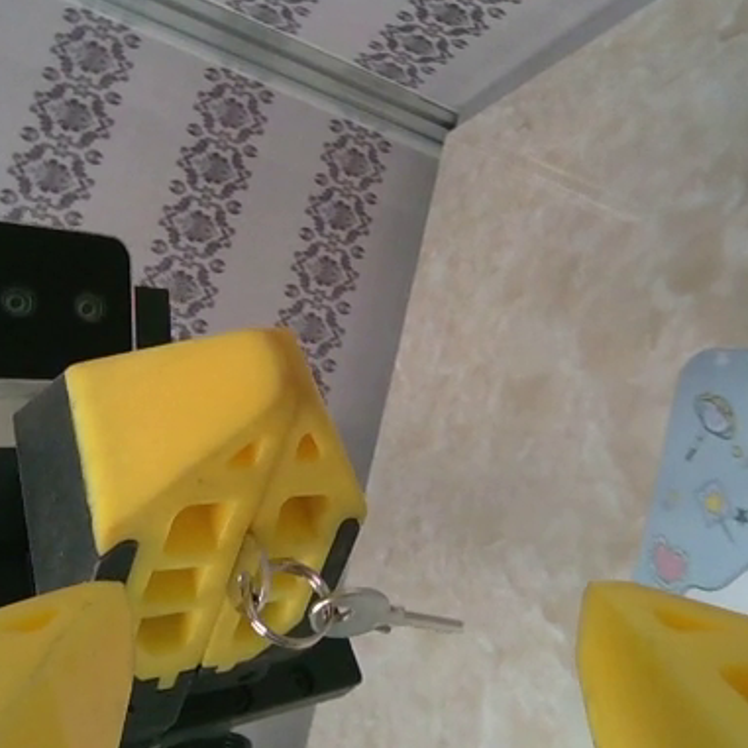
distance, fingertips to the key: 6.3 cm
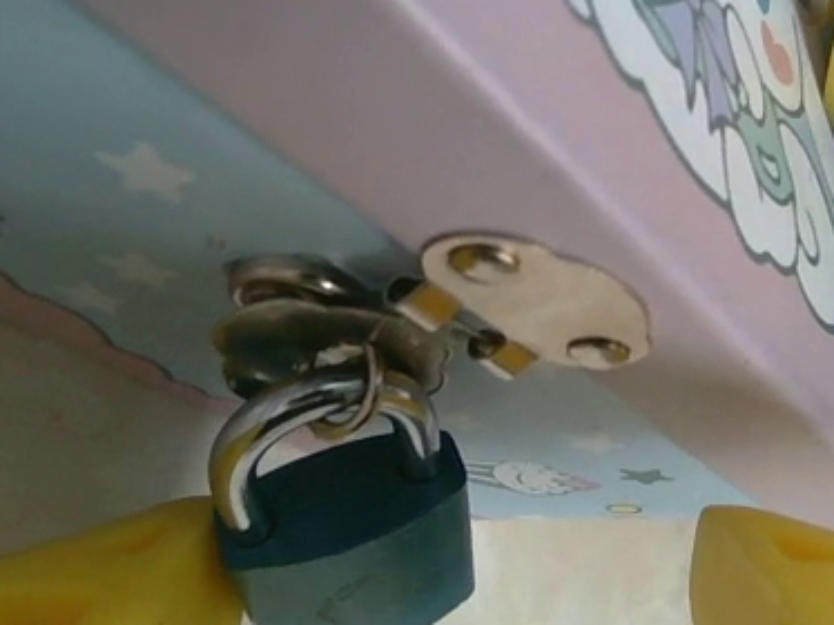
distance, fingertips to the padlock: 1.9 cm
